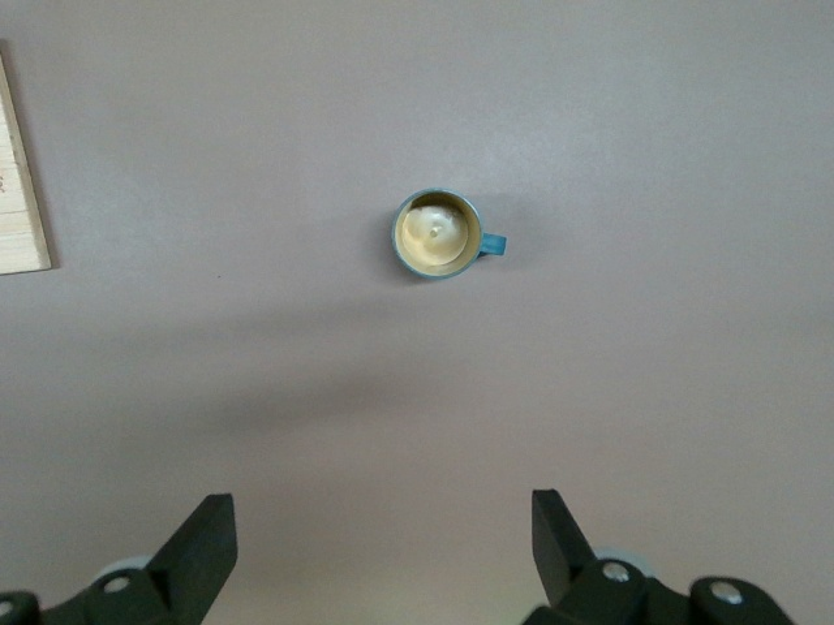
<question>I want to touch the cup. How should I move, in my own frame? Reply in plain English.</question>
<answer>The fingertips need to go 3.4 centimeters to the right, 9.8 centimeters up and 40.0 centimeters forward.</answer>
